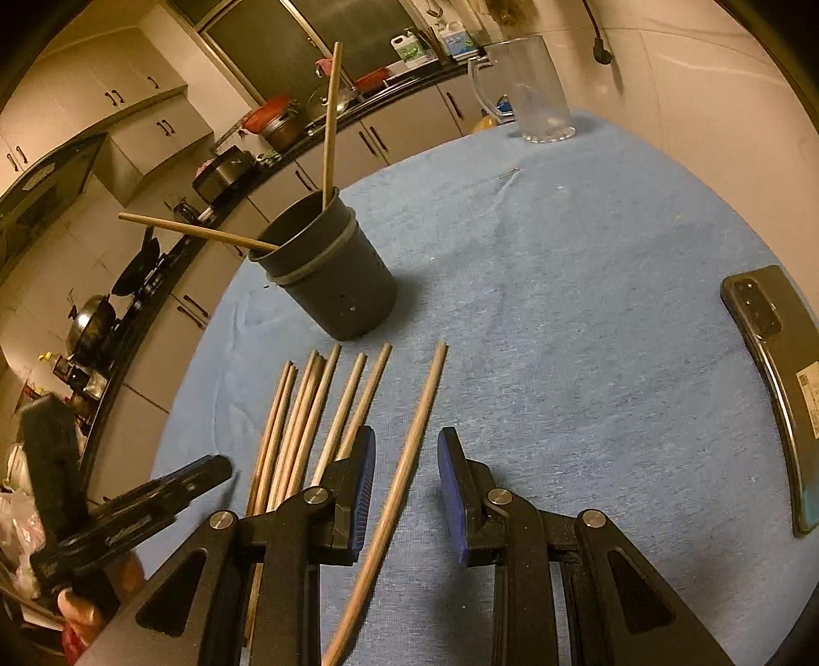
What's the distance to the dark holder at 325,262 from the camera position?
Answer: It's about 7.8 in away.
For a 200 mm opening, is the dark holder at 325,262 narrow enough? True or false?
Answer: true
